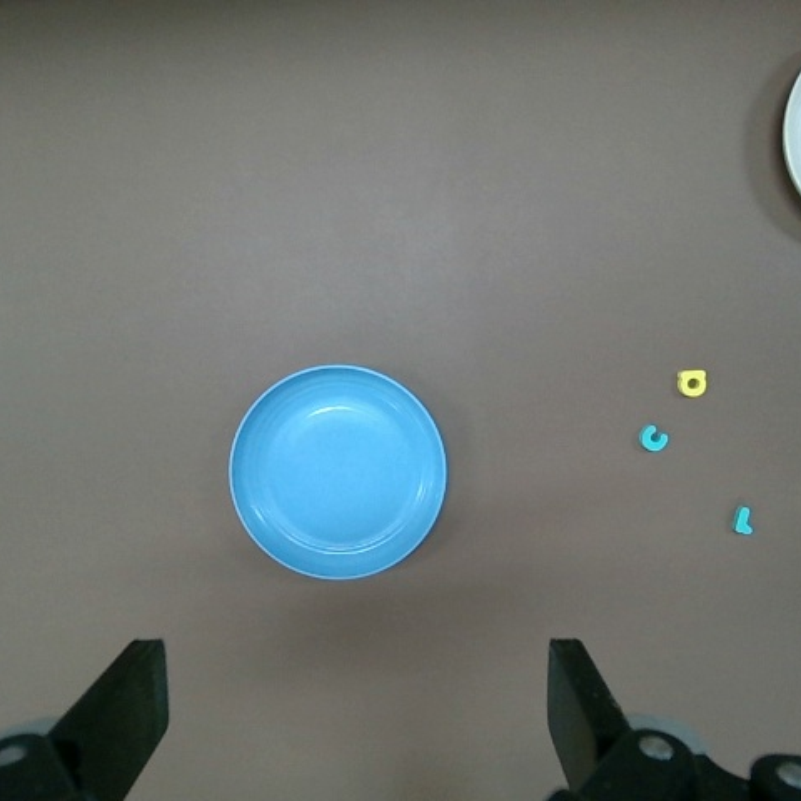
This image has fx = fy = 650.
In this image, the blue plate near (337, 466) sits on the gripper's left.
Counting only the direction the gripper points, the blue plate is ahead of the jaw tips by 44.3 centimetres.
